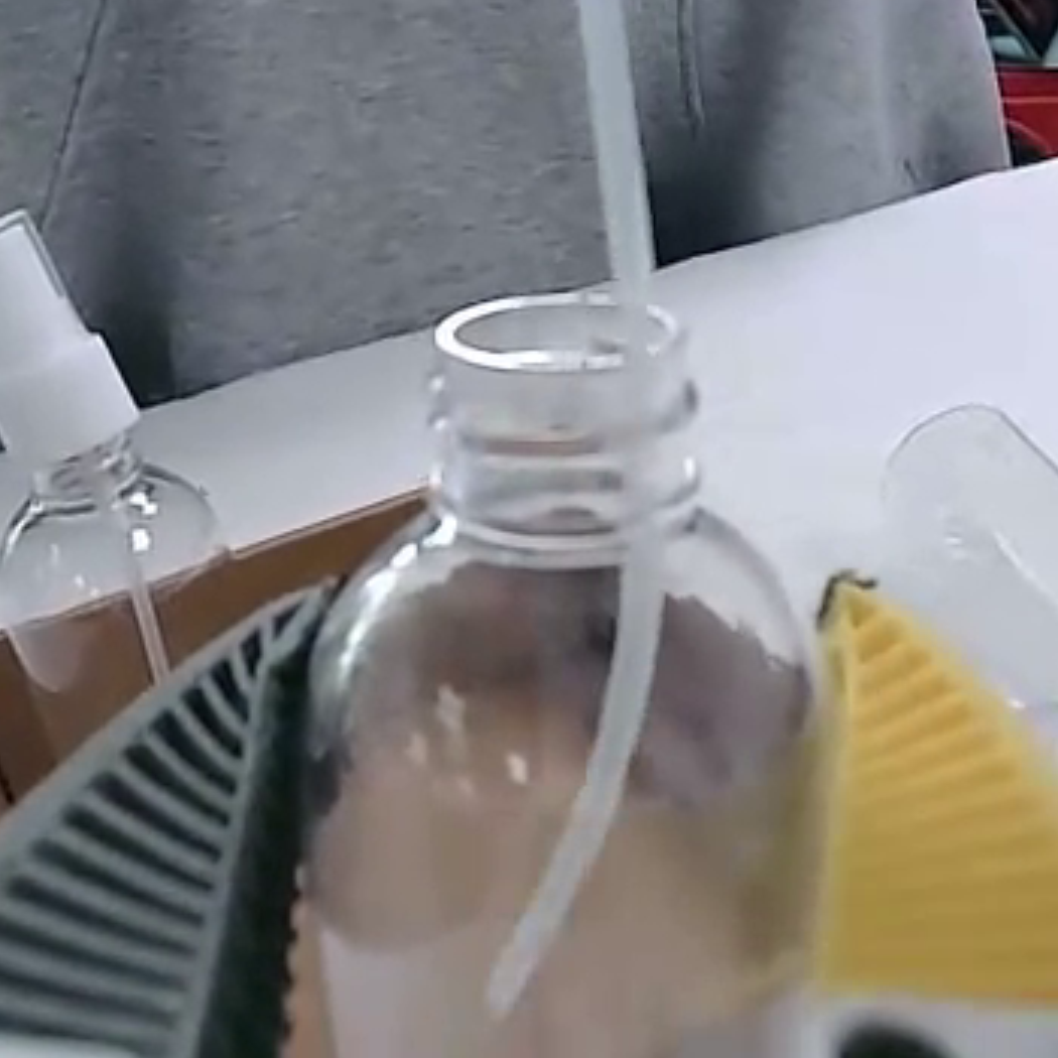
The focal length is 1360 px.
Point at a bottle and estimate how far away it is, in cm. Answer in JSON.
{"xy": [460, 666], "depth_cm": 10.6}
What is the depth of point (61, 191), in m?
0.525
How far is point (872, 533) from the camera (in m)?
0.389
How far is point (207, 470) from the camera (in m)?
0.496
